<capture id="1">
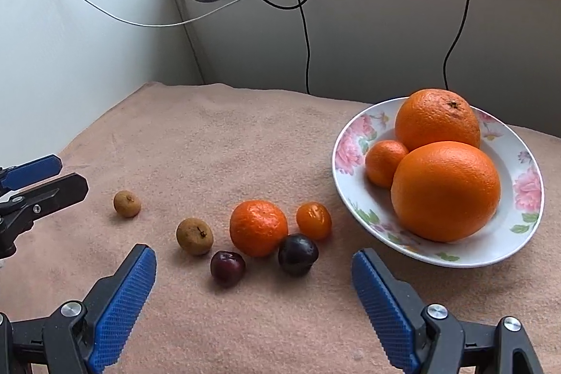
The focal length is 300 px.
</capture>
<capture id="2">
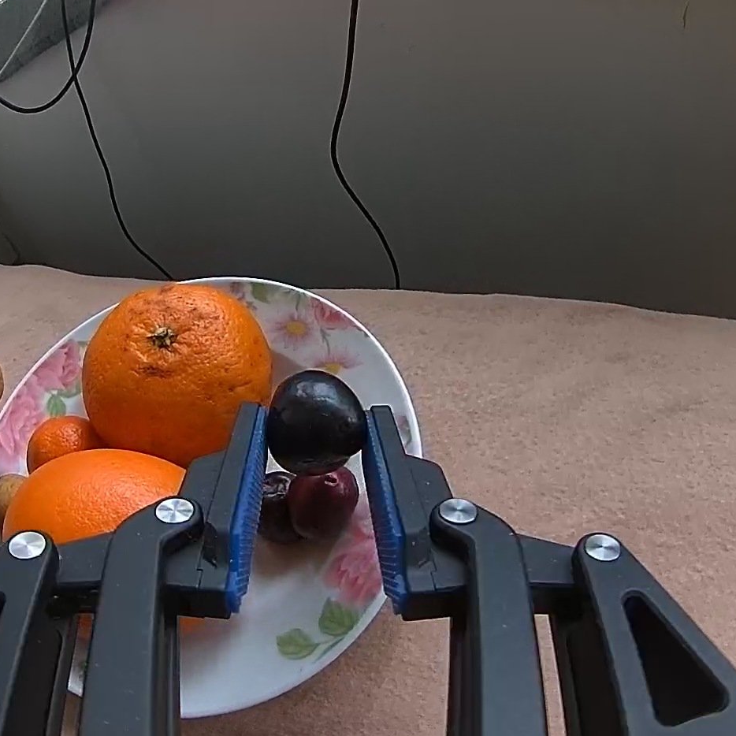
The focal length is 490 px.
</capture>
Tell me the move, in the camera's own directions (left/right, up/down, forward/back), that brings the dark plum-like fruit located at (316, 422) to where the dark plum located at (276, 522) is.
12 mm to the left, 42 mm down, 32 mm forward
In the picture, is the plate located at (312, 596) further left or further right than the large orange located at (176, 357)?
Right
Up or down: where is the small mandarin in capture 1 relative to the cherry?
Up
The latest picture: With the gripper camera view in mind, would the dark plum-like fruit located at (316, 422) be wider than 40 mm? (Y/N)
N
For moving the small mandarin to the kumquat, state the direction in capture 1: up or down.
Down
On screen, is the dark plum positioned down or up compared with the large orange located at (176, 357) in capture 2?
Down
